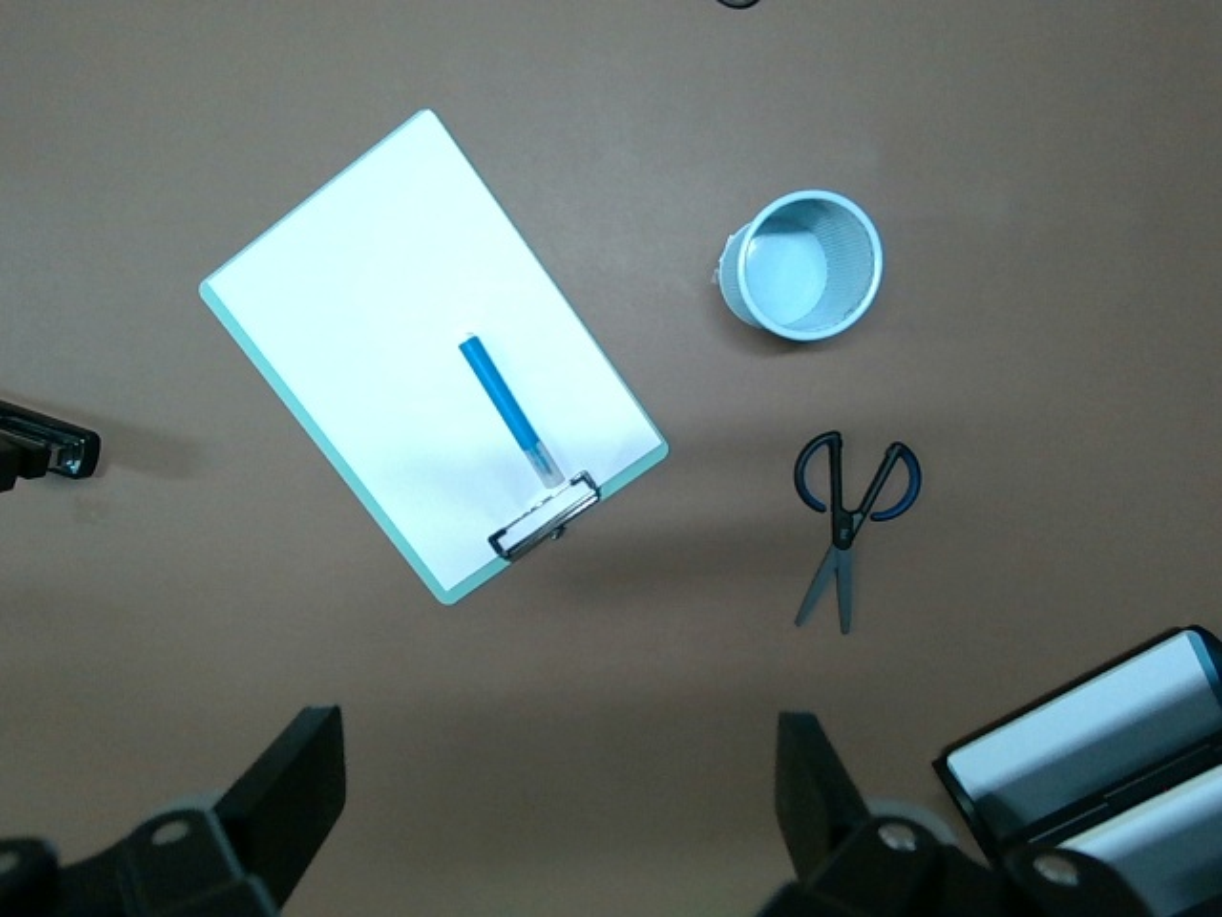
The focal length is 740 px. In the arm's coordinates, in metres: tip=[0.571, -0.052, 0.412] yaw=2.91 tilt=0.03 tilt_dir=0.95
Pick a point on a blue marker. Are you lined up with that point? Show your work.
Blue marker: at (482, 363)
Spot straight below the gripper: (603, 460)
Gap right in the picture ≈ -0.089 m
Gap up in the picture ≈ 0.075 m
Picture right, in the arm's axes = (cos(yaw), sin(yaw)) = (cos(2.91), sin(2.91)) = (-0.973, 0.230)
Picture up, in the arm's axes = (-sin(yaw), cos(yaw)) = (-0.230, -0.973)
Move = gap right × picture right + gap up × picture up = -0.089 × (-0.973, 0.230) + 0.075 × (-0.230, -0.973) = (0.069, -0.093) m
New position = tip + move = (0.571, -0.052) + (0.069, -0.093) = (0.640, -0.145) m
Length of the move = √(0.069² + (-0.093)²) = 0.116 m
Lined up (within 0.02 m)? 0.116 ≥ 0.02, so no
